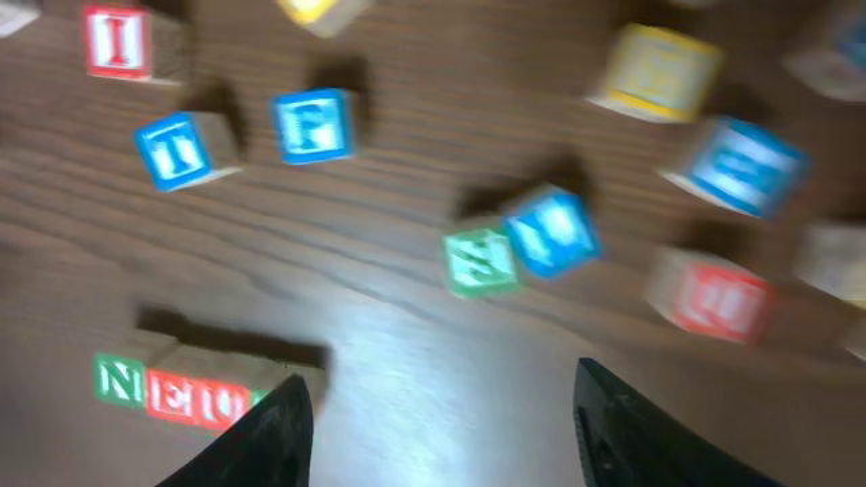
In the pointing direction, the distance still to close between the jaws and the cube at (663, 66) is 115 mm.
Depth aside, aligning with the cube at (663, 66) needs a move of 93 mm to the right and 62 mm up.
